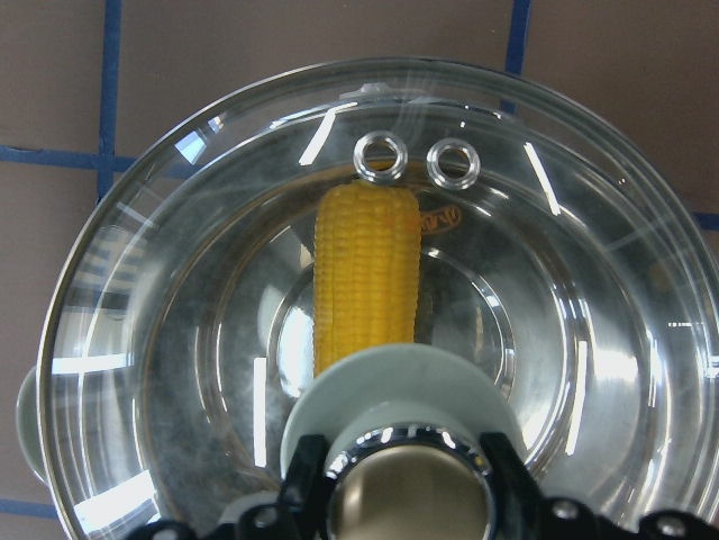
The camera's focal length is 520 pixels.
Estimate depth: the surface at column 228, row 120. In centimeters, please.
18.6 centimeters
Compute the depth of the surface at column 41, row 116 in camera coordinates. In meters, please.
0.319 meters
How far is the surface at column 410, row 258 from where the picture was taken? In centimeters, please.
23.3 centimeters
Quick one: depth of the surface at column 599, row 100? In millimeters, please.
304 millimeters
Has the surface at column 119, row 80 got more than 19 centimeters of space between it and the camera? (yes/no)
yes
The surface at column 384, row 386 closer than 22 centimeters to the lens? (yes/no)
yes
